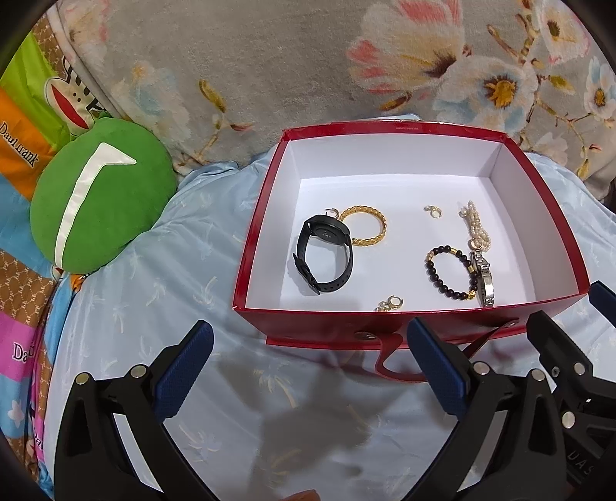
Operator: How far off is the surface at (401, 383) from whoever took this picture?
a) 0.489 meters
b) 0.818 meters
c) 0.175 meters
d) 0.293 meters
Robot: c
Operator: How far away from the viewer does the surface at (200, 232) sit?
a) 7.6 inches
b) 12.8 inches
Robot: b
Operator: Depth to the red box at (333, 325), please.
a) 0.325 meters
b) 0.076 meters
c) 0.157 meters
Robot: c
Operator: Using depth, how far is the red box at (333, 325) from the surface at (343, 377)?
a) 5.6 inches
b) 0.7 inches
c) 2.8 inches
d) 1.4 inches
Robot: c
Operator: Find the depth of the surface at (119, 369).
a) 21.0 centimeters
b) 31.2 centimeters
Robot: a
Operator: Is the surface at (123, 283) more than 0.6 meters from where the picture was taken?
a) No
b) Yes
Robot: a
